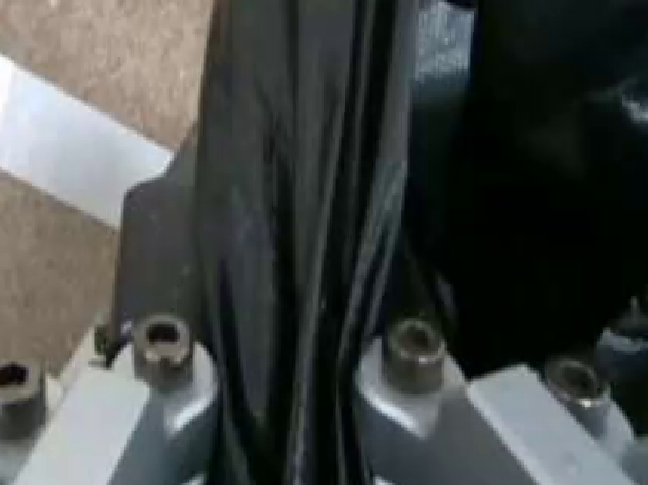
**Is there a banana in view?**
No, there isn't.

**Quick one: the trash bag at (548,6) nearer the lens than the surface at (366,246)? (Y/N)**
N

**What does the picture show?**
Glossy black material, gathered in folds like a plastic bag, sits between two grey gripper jaws with metal bolts, above a speckled brown surface with a pale strip on it.

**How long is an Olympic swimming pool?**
50 metres

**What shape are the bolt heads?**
Round, like short cylinders

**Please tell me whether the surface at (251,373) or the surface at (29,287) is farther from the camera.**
Probably the surface at (29,287).

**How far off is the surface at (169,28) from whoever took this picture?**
47.4 centimeters.

